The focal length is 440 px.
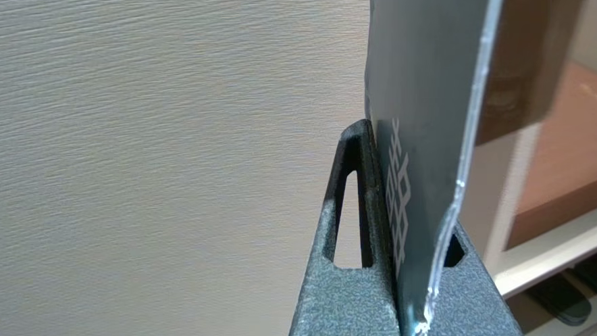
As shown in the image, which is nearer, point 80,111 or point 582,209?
point 80,111

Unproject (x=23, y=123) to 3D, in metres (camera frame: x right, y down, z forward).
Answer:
(-0.079, -0.013, 0.133)

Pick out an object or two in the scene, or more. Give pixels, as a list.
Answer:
- sign [429, 73]

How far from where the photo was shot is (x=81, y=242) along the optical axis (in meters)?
0.17

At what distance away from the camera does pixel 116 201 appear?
0.16 metres

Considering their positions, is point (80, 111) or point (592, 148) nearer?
point (80, 111)

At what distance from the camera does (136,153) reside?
15.3 cm

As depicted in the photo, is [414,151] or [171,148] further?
[171,148]

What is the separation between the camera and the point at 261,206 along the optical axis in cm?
19.0

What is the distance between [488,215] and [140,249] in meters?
0.21

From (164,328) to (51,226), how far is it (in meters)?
0.08

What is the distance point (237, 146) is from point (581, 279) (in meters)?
1.08

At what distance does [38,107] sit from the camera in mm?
132

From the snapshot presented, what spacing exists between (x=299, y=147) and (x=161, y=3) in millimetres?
76

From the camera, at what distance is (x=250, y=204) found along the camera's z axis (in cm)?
18.7

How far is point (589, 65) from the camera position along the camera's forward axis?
874 millimetres

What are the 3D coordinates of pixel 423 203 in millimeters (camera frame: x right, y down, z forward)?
(20, 6, 70)

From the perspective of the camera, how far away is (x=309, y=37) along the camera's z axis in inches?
6.00
